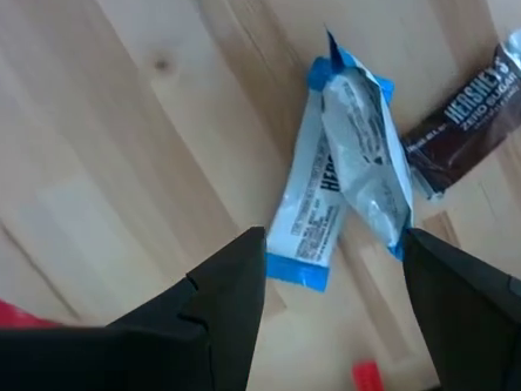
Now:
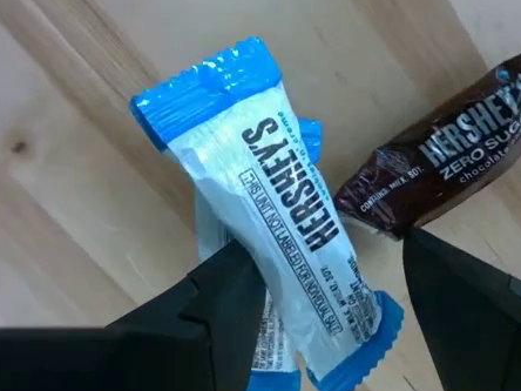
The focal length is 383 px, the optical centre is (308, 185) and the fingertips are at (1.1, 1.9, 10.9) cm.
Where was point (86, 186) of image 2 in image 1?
[206, 103]
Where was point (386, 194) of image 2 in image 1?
[426, 143]
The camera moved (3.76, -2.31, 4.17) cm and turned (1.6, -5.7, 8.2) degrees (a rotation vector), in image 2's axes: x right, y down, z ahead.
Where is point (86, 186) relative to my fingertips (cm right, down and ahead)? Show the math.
Match in image 1: (206, 103)
Lens distortion: small
Without the rotation = (206, 103) rotated by (-1.6, 5.7, -8.2) degrees = (237, 128)
Parallax in x = 237 - 86 = 151 px
Pixels from centre = 237 - 308 = -71 px
Depth = (focal length * move right - pixels from centre * move ahead) / parallax = (383 * 3.76 - (-71) * 4.17) / 151 = (1440.08 - (-296.07)) / 151 = 1736.15 / 151 = 11.5 cm
Right of the camera = (x - centre x) * depth / focal length = (86 - 308) * 11.5 / 383 = -6.7 cm
Down from the camera = (y - centre y) * depth / focal length = (186 - 185) * 11.5 / 383 = 0.0 cm
From the fingertips = (right, down, depth) - fingertips = (-6.7, 0.0, 11.5) - (1.1, 1.9, 10.9) = (-7.8, -1.9, 0.6) cm
Would the fingertips close on that exact spot? no
